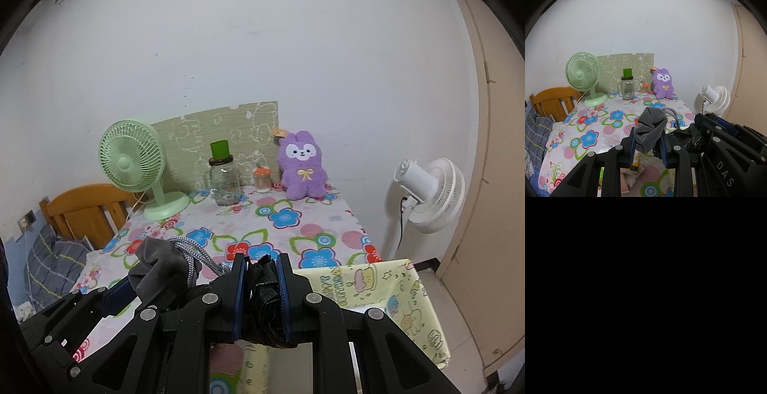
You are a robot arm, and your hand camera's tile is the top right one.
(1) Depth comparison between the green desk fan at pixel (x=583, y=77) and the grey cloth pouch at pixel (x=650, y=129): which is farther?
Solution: The green desk fan
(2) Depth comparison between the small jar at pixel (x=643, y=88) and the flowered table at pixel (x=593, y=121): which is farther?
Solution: The small jar
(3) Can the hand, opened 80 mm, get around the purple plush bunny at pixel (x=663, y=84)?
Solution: No
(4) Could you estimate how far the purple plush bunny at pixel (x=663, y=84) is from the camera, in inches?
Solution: 22 in
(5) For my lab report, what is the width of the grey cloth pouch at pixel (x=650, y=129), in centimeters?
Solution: 3 cm
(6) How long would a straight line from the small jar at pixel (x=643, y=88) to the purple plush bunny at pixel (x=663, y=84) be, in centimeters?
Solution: 13 cm
